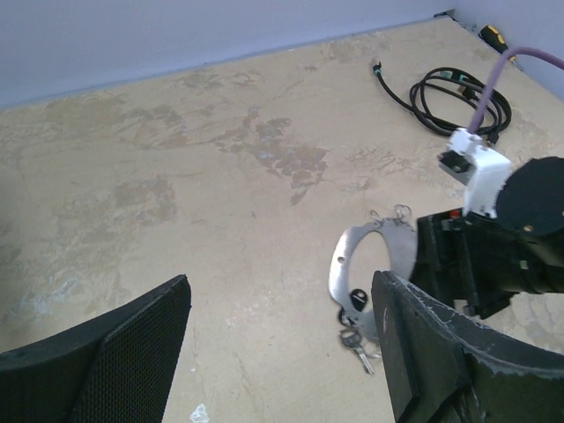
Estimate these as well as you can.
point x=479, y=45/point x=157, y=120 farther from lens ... point x=479, y=45
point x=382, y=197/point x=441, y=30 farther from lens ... point x=441, y=30
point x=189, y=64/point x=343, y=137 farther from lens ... point x=189, y=64
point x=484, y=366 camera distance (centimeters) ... 6.1
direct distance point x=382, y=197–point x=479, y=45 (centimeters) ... 50.9
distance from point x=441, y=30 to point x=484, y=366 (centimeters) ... 91.4
